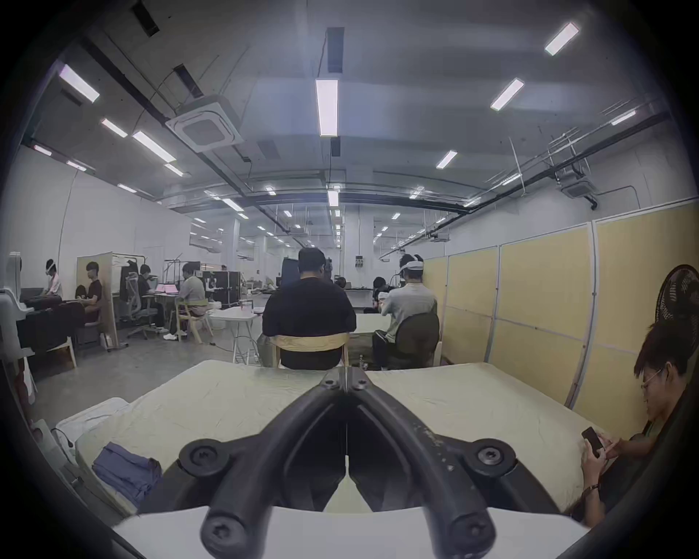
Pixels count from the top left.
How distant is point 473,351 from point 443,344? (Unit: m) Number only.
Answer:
0.67
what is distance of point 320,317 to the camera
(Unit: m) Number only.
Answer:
1.24
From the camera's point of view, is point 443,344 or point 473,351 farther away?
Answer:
point 443,344
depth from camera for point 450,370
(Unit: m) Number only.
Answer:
1.16
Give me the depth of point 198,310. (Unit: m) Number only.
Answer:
2.74
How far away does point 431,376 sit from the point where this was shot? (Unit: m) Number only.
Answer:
1.11
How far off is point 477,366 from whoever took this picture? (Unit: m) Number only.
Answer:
1.17
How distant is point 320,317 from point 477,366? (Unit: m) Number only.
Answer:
1.12
